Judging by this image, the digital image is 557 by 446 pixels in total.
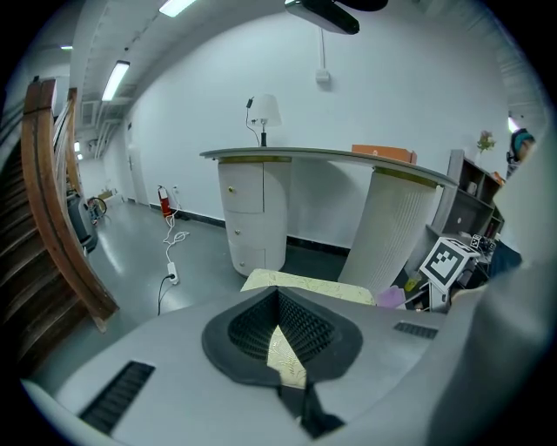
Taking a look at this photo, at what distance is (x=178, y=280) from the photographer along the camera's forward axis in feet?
2.451

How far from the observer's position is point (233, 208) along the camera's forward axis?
0.602 metres

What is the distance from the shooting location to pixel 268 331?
0.303ft

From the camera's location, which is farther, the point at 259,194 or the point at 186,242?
the point at 186,242

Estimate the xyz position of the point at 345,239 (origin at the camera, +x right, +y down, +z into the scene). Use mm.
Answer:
(543, 138, 995)

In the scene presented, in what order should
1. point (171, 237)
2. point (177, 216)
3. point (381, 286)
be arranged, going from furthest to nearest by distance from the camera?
point (177, 216)
point (171, 237)
point (381, 286)

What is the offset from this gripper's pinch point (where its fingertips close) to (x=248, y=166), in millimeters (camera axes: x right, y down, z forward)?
(-127, -283, 400)

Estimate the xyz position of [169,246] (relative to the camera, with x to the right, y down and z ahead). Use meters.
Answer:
(-1.033, 0.229, 1.046)

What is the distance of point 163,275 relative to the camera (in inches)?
29.57

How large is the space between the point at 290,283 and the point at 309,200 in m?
0.756

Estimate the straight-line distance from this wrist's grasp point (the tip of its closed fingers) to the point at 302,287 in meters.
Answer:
0.229

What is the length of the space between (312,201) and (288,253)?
0.465 metres

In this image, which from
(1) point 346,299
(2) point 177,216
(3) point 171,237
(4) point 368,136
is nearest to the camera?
(1) point 346,299

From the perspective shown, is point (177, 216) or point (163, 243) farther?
point (177, 216)

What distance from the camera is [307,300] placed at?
0.084 m

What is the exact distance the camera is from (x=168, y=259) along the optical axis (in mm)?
904

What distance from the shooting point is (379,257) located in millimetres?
462

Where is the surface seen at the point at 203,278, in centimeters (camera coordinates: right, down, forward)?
(-50.9, 38.0, 79.8)

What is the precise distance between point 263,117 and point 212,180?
2.738 feet

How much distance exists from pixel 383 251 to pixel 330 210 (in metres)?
0.540

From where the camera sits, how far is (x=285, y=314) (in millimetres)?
93

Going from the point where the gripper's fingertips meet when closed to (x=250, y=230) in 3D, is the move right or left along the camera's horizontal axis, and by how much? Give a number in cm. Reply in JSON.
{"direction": "left", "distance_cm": 14.4}

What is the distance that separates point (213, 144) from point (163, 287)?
1227 millimetres

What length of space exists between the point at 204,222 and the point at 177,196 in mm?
575

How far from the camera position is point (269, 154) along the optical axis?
0.429 meters

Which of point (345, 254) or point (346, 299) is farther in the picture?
point (345, 254)

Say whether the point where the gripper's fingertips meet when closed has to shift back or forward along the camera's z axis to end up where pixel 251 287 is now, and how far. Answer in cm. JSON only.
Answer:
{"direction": "forward", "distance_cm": 19.7}
